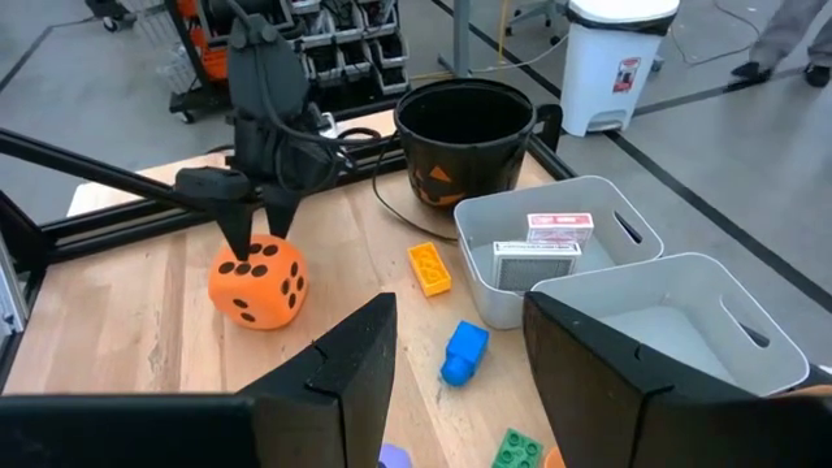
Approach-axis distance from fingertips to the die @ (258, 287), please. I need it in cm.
29.4 cm.

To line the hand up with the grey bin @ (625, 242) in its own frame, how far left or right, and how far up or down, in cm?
22.8 cm right, then 11.9 cm down.

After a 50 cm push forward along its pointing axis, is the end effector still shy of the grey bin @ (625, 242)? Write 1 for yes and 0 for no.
0

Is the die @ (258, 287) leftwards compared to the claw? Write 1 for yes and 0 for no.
1

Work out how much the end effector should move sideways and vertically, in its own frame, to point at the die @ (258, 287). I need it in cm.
17.8 cm left, then 14.8 cm down.

